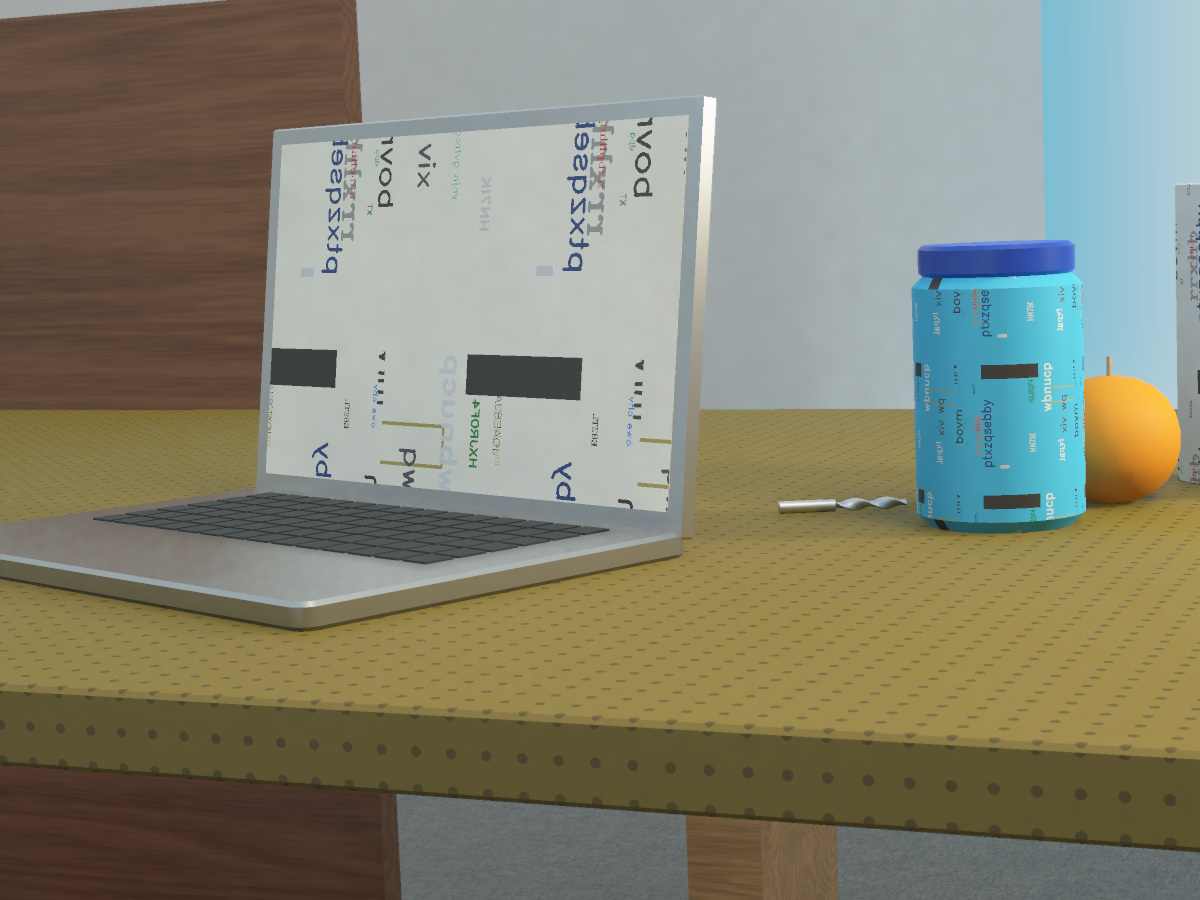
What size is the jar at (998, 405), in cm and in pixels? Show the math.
Real span ~ 13.6 cm
Endpoints: (996, 241), (1001, 532)
Span in the image = sqrt((1001 - 996)**2 + (532 - 241)**2) = 291 px
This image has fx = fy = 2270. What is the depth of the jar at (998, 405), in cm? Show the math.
Depth = focal length * real span / span in the image = 2270 * 13.6 / 291 = 106.1 cm
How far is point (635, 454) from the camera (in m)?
1.058
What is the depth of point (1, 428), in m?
1.827
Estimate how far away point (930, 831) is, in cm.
68.8
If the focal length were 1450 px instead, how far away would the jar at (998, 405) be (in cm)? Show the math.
Depth = focal length * real span / span in the image = 1450 * 13.6 / 291 = 67.8 cm
